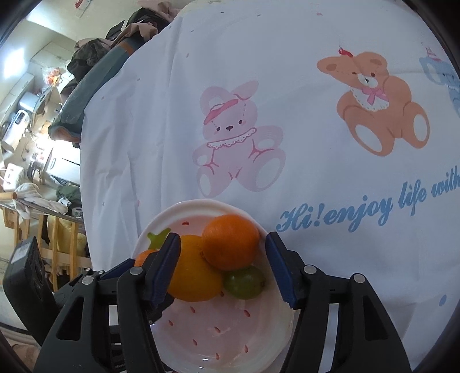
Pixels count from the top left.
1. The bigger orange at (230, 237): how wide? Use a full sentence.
A gripper closing on the bigger orange at (230, 237) needs an opening of about 4.0 centimeters.
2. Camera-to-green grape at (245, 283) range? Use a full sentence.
Measured from the camera, the green grape at (245, 283) is 12.3 centimeters away.
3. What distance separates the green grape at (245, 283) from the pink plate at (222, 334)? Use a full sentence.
As the crow flies, the green grape at (245, 283) to the pink plate at (222, 334) is 7.6 centimeters.
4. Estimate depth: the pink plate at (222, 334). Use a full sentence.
The z-distance from the camera to the pink plate at (222, 334) is 13.4 centimeters.
